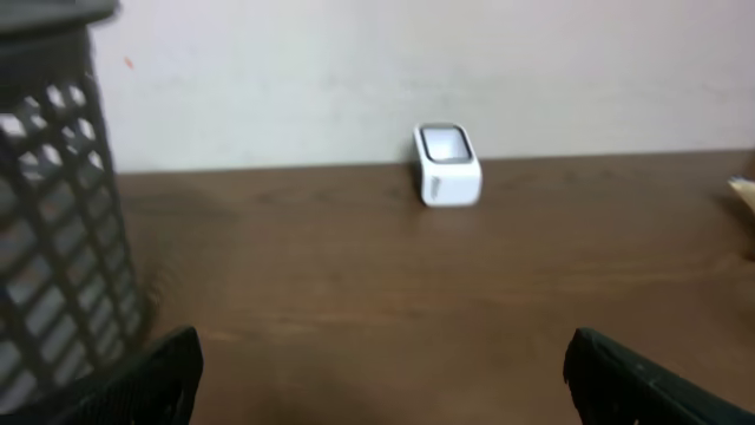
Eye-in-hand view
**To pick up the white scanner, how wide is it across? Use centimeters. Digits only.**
8.7

